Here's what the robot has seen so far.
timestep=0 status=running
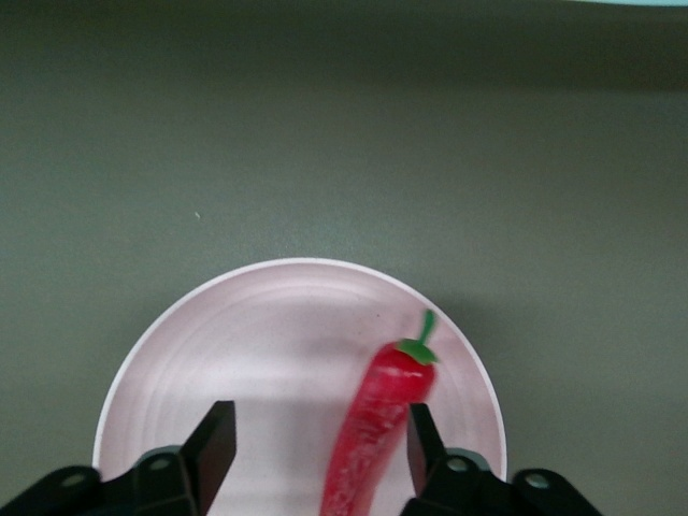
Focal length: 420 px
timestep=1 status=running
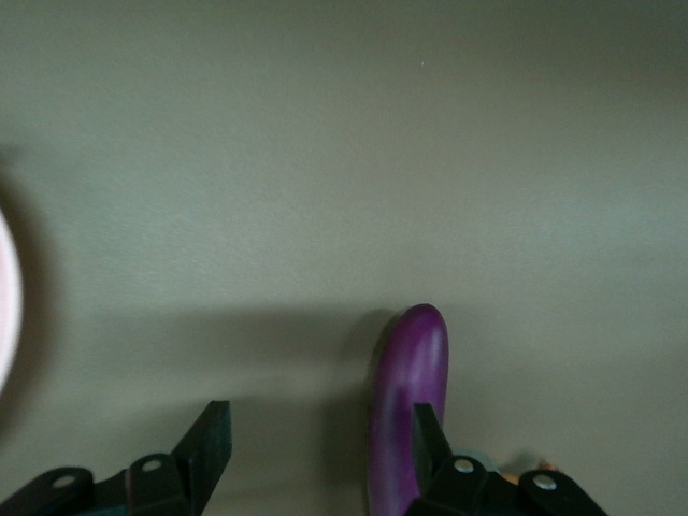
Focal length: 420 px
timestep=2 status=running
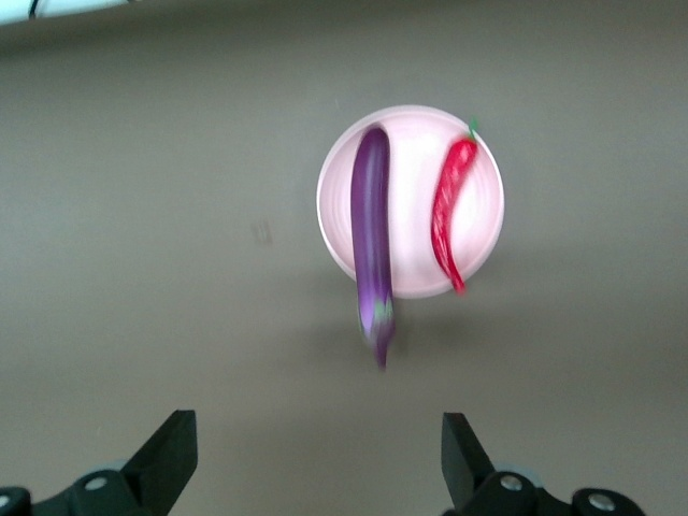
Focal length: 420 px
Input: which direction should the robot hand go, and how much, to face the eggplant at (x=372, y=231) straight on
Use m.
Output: 0.035 m right and 0.071 m up.
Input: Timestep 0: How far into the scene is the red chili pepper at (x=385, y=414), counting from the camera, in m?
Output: 0.205 m.
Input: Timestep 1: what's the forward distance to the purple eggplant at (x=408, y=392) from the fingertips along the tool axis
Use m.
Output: 0.044 m.
